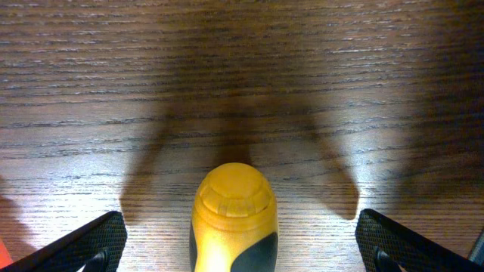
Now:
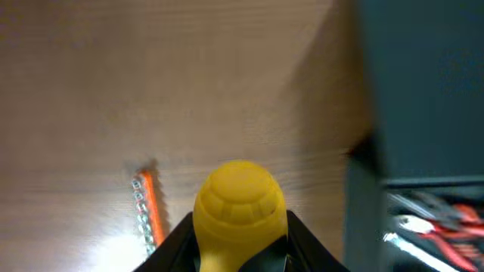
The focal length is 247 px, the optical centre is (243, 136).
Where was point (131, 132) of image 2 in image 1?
out of view
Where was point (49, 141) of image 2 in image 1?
out of view
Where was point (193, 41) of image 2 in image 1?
out of view
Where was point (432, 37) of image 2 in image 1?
out of view
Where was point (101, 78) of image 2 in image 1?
out of view
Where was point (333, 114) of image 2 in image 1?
out of view
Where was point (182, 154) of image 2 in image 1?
[36, 43]
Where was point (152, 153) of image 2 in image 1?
out of view
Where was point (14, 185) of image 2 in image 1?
out of view
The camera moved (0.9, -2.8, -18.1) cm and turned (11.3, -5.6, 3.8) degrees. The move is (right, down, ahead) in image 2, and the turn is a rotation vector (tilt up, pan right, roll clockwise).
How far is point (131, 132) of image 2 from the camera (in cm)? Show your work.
Same point in image 1: out of view, so can't triangulate
Depth ~ 26.5 cm
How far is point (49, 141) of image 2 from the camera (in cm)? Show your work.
Same point in image 1: out of view, so can't triangulate
Depth ~ 27.4 cm
